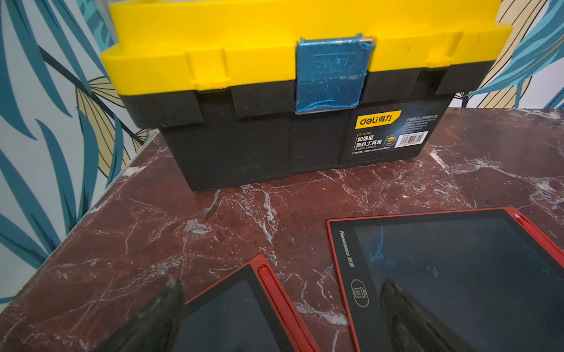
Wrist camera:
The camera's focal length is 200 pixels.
[request] How much should the end effector move right or left, up or down, and forward or back to get to the tilted red tablet seen at <231, 316>?
[reply] left by 0.041 m, down by 0.083 m and forward by 0.033 m
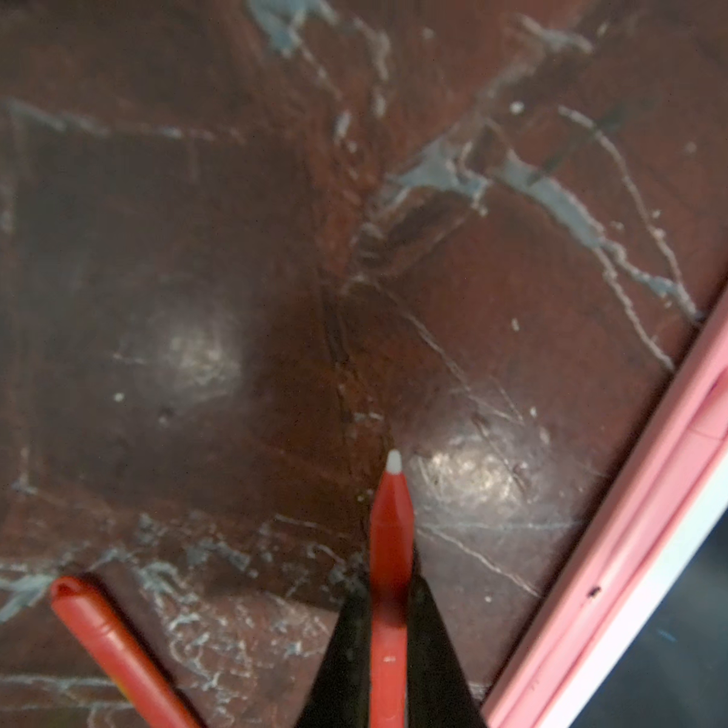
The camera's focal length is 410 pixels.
[request] How much should the end effector move right or left, up or down, and forward or back to get to the pink writing tablet seen at <650, 504>?
[reply] right by 0.056 m, up by 0.024 m and forward by 0.002 m
